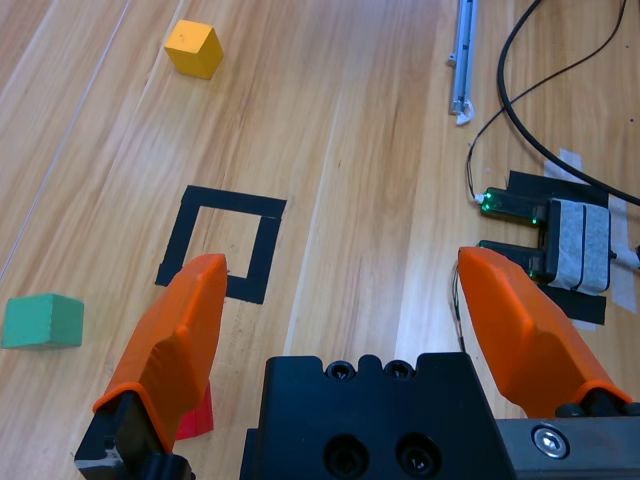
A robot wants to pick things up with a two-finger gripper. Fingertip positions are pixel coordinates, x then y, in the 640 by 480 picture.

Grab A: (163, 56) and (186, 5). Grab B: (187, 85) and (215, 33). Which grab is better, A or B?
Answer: B

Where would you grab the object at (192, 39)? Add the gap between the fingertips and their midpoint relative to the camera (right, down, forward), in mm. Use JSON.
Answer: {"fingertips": [[192, 87], [226, 36]], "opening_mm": 76, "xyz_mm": [-119, -200, 429]}

